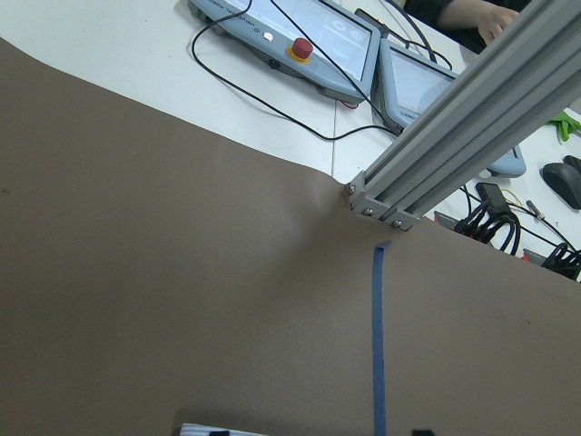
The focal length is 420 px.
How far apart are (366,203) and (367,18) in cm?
60.9

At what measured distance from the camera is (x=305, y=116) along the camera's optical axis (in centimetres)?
60.2

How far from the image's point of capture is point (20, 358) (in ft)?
0.72

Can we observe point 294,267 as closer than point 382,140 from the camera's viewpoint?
Yes

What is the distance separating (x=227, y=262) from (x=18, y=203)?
0.14m

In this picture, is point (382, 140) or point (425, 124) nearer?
point (425, 124)

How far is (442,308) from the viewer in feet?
1.24

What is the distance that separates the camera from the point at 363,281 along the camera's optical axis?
35.1cm

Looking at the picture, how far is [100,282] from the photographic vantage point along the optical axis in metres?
0.26

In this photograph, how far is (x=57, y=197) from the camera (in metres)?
0.27

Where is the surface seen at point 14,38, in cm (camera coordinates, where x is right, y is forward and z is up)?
(-29.7, 44.9, 19.5)

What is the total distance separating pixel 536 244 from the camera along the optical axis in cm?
68.7

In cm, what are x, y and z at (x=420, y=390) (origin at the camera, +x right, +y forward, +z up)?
(9.9, 32.2, -12.9)

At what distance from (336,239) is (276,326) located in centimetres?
10.0

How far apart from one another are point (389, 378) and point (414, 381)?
0.076ft

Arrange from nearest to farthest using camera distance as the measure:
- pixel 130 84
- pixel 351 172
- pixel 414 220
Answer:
1. pixel 414 220
2. pixel 130 84
3. pixel 351 172

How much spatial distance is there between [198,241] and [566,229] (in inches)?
28.85

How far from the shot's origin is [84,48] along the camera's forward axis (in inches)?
19.15

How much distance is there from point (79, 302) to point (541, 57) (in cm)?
31.3

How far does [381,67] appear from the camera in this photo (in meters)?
0.72

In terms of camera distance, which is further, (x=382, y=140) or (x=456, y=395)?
(x=382, y=140)

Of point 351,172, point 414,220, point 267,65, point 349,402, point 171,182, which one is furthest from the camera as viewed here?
point 267,65

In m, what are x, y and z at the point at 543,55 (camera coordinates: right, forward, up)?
(0.153, 0.255, 0.100)
